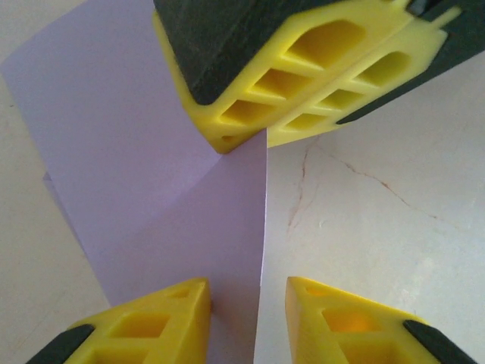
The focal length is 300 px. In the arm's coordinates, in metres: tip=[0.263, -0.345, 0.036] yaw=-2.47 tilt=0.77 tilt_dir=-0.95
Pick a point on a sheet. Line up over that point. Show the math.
Sheet: pixel (151, 152)
Where the gripper would land: (246, 290)
Error right in the picture ≈ -0.040 m
Error up in the picture ≈ 0.056 m
Picture right, in the arm's axes = (cos(yaw), sin(yaw)) = (cos(-2.47), sin(-2.47)) = (-0.783, -0.622)
Picture up, in the arm's axes = (-sin(yaw), cos(yaw)) = (0.622, -0.783)
Move = error right × picture right + error up × picture up = -0.040 × (-0.783, -0.622) + 0.056 × (0.622, -0.783) = (0.066, -0.019) m
Target = tip + move = (0.263, -0.345) + (0.066, -0.019) = (0.329, -0.364) m
Distance to move = √(0.066² + (-0.019)²) = 0.069 m
Lined up to begin with (within 0.02 m)? 0.069 ≥ 0.02, so no
